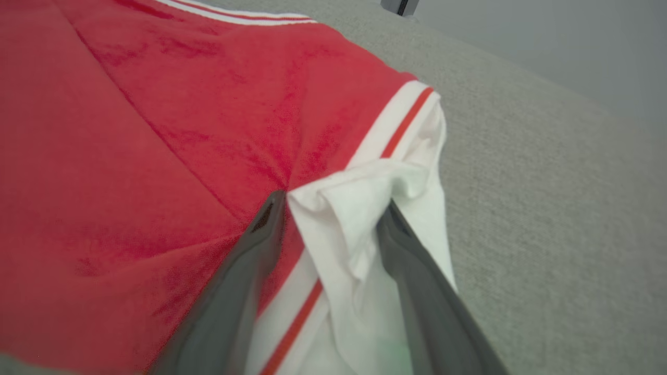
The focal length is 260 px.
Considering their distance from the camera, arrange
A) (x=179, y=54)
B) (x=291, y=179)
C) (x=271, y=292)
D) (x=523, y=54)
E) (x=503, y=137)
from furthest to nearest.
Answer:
1. (x=523, y=54)
2. (x=503, y=137)
3. (x=179, y=54)
4. (x=291, y=179)
5. (x=271, y=292)

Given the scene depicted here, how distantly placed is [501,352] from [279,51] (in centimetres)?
16.4

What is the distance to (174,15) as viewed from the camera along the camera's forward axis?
138 mm

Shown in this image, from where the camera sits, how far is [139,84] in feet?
0.376

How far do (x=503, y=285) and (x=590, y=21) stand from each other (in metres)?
0.509

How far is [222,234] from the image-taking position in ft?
0.290

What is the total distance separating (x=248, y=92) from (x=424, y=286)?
111mm

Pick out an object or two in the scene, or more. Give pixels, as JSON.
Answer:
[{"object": "white sleeve", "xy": [338, 224]}]

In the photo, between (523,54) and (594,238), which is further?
(523,54)

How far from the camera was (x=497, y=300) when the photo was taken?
0.309 ft

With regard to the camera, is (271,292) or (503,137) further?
(503,137)

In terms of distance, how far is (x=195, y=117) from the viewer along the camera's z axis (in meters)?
0.111

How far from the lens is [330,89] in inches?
4.94

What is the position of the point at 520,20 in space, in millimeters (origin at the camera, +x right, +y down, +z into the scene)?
(307, -268, 400)

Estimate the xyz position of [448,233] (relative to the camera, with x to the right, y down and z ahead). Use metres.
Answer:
(0.047, 0.020, 0.103)

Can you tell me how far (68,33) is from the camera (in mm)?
111

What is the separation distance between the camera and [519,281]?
0.100m

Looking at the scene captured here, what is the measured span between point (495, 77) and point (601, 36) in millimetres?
375
